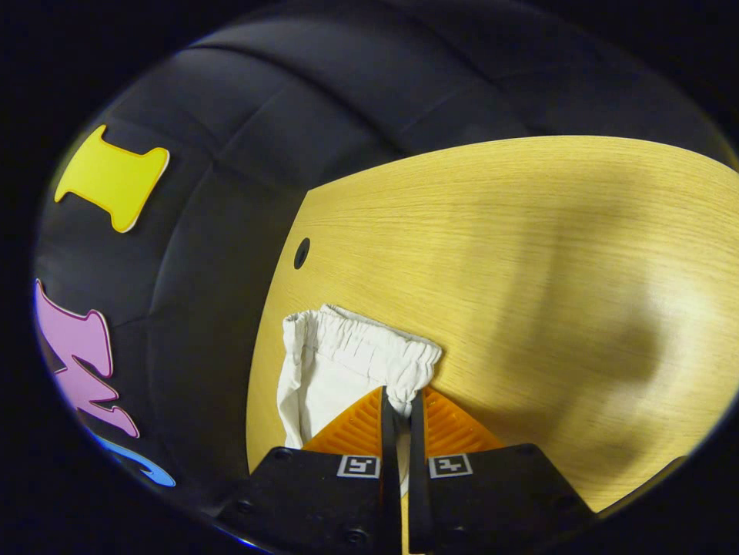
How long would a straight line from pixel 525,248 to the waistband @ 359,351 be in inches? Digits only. 5
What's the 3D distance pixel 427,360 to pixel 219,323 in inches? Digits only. 18
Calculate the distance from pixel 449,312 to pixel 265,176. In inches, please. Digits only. 19
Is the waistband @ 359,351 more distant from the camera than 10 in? Nope.
